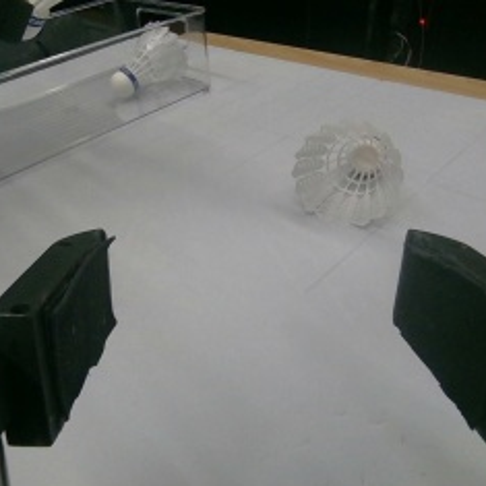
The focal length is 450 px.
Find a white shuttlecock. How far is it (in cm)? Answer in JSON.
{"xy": [348, 160], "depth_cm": 25.6}
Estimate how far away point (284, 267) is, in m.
0.251
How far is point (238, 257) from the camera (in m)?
0.260
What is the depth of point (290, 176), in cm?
32.2
